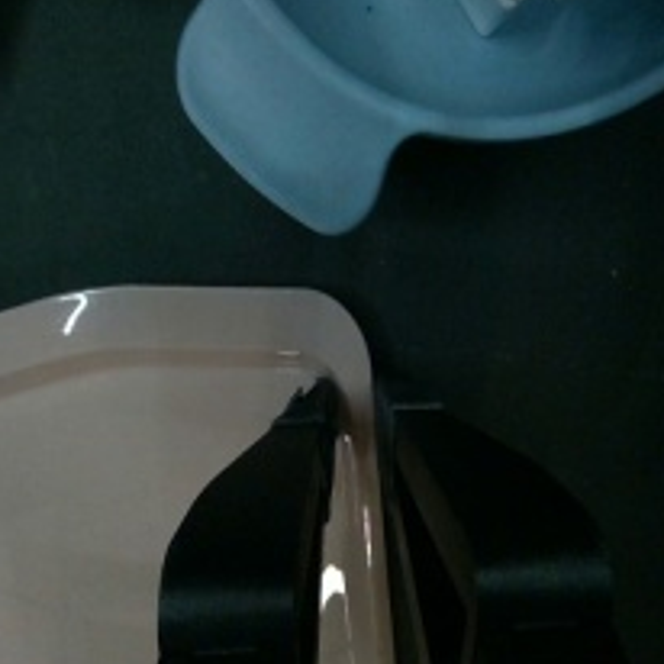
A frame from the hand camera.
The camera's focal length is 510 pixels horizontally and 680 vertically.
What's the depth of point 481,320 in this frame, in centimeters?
13.6 centimeters.
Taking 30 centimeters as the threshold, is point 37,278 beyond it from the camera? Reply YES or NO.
NO.
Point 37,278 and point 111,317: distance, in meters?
roughly 0.023 meters
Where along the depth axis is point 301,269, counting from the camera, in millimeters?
Roughly 135 millimeters from the viewpoint.
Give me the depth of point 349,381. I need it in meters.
Around 0.135 meters.
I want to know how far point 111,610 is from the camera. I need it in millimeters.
It's 152 millimeters away.
